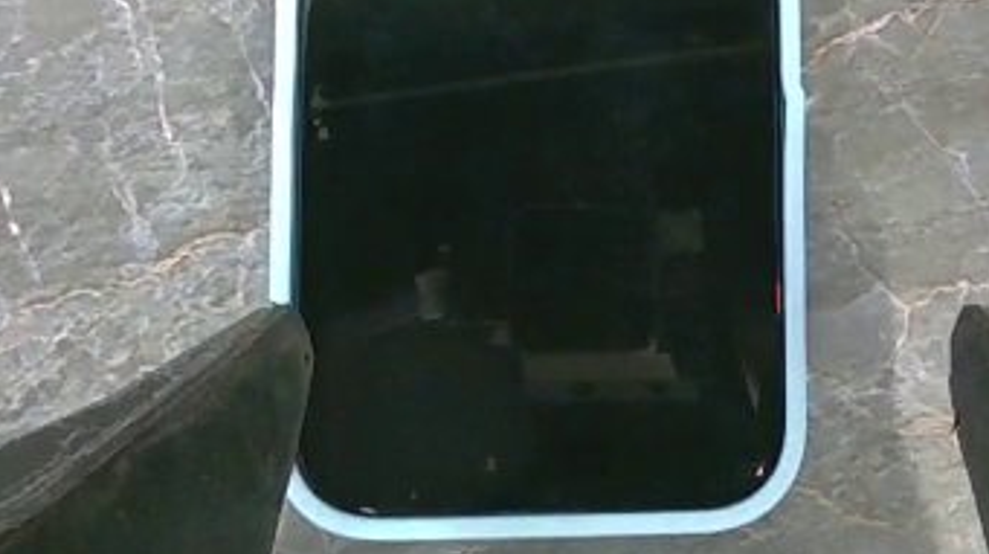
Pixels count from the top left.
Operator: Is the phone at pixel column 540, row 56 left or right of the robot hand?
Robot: left
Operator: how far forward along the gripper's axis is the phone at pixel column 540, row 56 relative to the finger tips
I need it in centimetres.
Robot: about 3.9 cm
